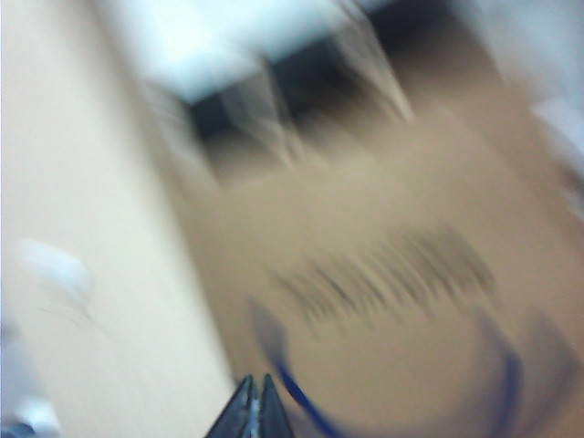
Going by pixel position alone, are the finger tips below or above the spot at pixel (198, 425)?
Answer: above
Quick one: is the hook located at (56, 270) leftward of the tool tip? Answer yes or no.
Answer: yes
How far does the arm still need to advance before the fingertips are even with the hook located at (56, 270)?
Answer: about 20.6 cm
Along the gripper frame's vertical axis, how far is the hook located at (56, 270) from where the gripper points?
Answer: down by 13.7 cm
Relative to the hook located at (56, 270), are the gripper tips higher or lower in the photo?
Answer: lower
